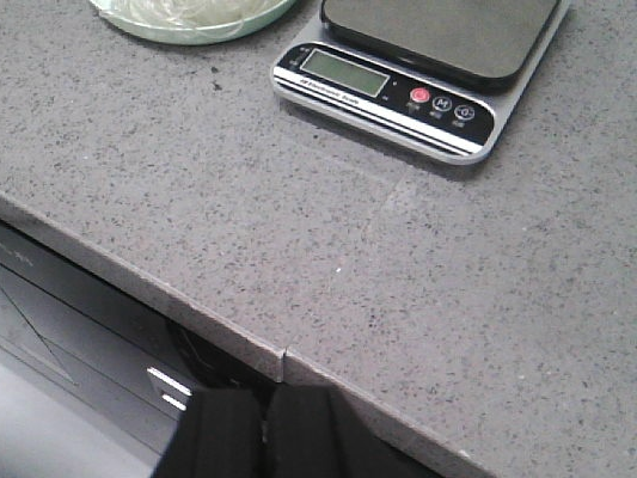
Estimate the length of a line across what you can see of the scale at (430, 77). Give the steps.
Real span ≈ 15.9 cm
Edges: (273, 82), (527, 82)
Apparent span = 527 - 273 = 254 px
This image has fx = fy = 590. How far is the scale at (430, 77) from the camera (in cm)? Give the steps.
Distance = focal length * real span / apparent span = 590 * 15.9 / 254 = 36.9 cm
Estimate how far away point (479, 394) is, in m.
0.290
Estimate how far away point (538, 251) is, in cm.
33.2
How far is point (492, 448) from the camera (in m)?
0.276
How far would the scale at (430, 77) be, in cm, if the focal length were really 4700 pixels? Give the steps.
Distance = focal length * real span / apparent span = 4700 * 15.9 / 254 = 294.2 cm
